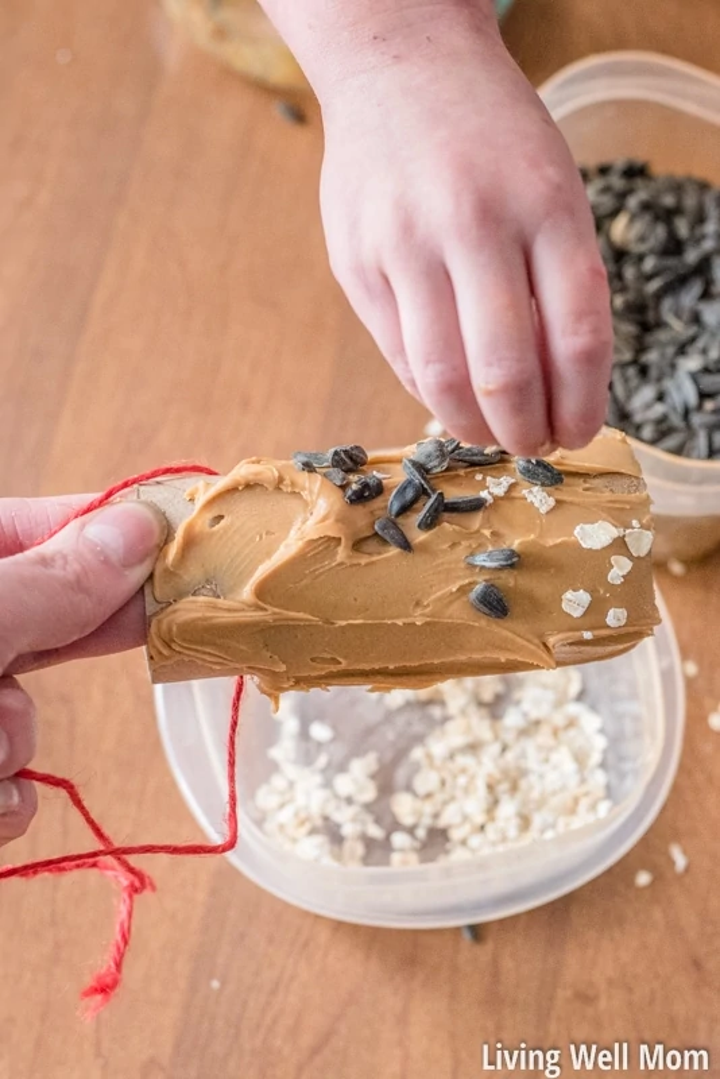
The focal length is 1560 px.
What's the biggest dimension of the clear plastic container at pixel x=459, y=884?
I make the clear plastic container at pixel x=459, y=884 about 13.0 centimetres.
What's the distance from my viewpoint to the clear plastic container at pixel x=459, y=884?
About 41.1 centimetres from the camera.
